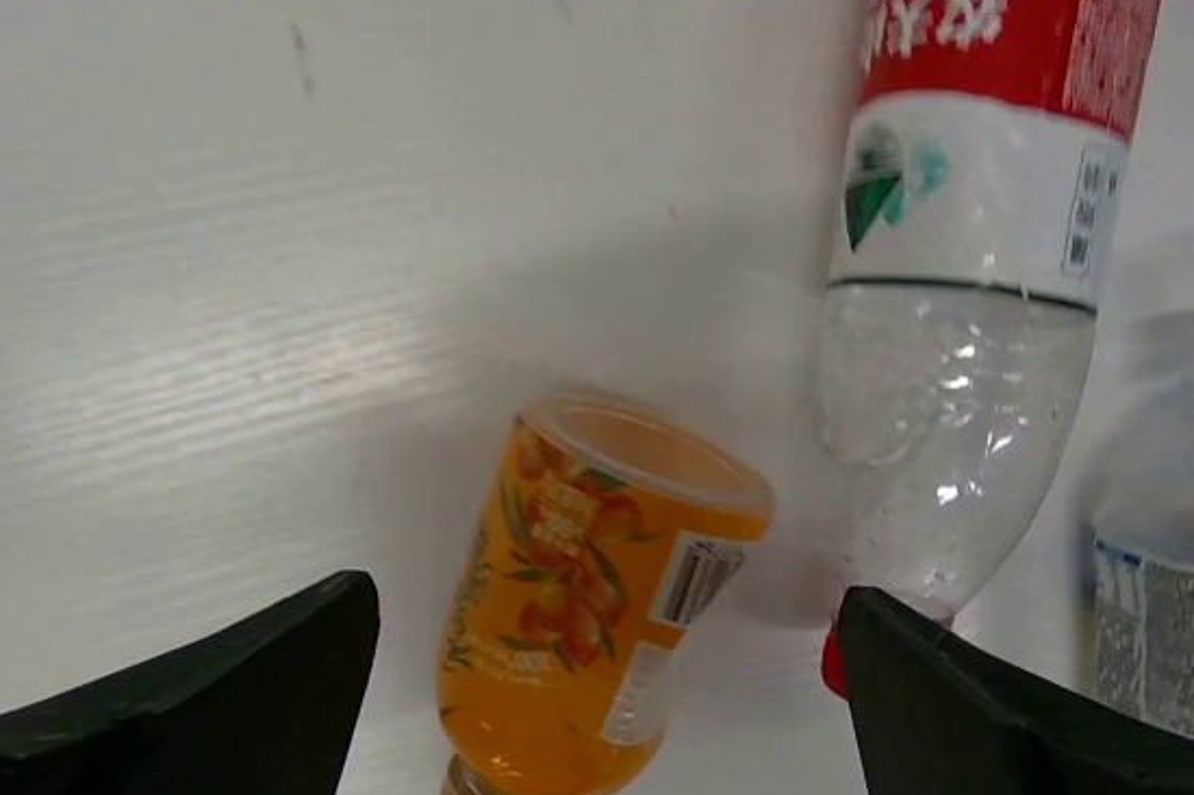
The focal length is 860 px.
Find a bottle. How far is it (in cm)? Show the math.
Pixel: (993, 124)
Edge pixels: (835, 254), (1095, 305)
Apparent span = √((1095 - 835)² + (305 - 254)²) = 265 px
Physical span ≈ 5.7 cm
Distance from the camera = focal length × physical span / apparent span = 860 × 5.7 / 265 = 18.5 cm
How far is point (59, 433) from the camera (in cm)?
20.7
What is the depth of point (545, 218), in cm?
21.7
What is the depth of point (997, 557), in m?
0.202
